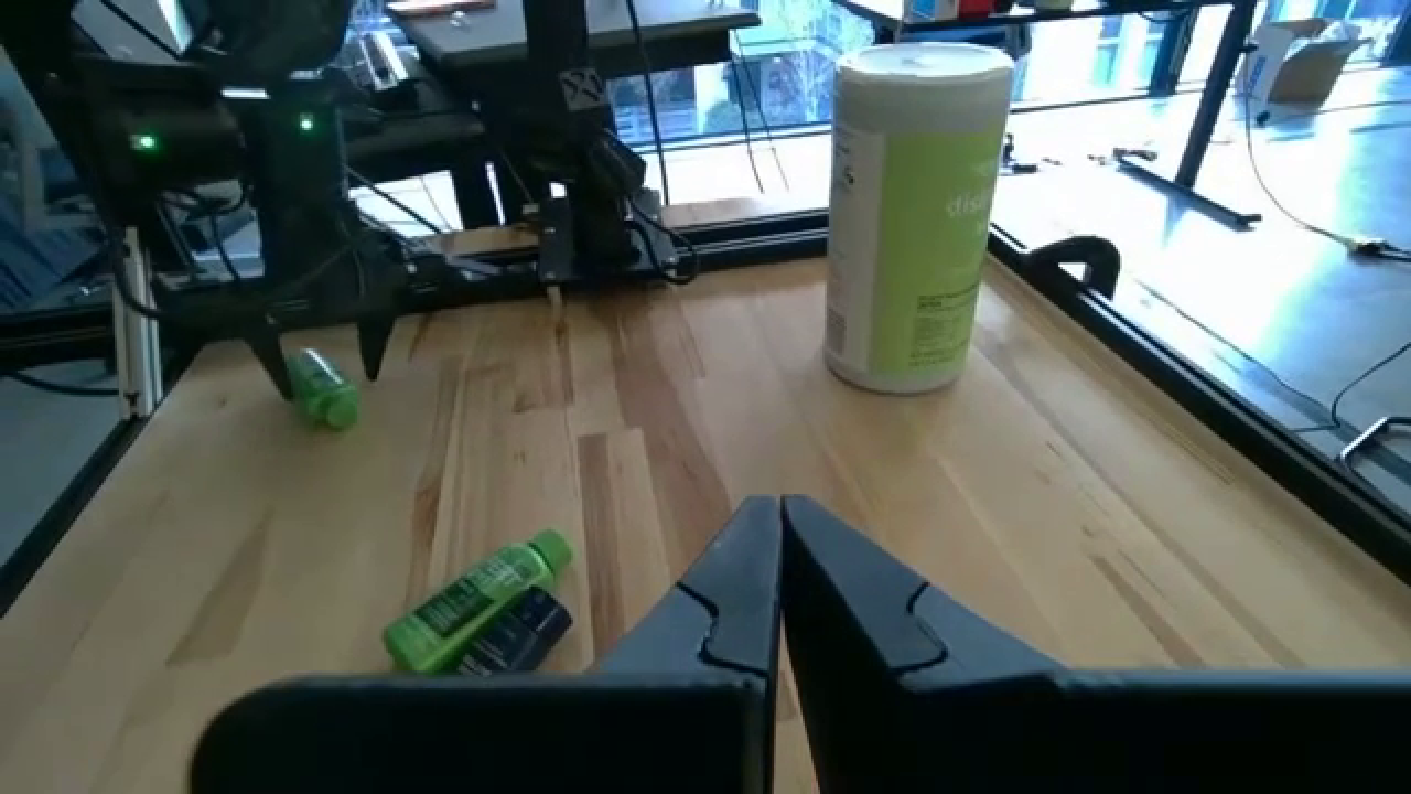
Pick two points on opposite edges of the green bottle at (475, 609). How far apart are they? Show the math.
Real size ≈ 9.6 cm
Opposite edges: (398, 663), (568, 545)
Apparent size = √((568 − 398)² + (663 − 545)²) = 207 px
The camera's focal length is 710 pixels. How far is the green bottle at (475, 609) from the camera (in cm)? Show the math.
Distance = focal length × real size ÷ apparent size = 710 × 9.6 ÷ 207 = 32.9 cm
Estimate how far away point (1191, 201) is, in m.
2.847
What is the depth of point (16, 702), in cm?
33.6
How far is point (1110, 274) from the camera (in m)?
0.610
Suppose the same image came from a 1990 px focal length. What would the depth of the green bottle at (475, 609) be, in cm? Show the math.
Distance = focal length × real size ÷ apparent size = 1990 × 9.6 ÷ 207 = 92.3 cm
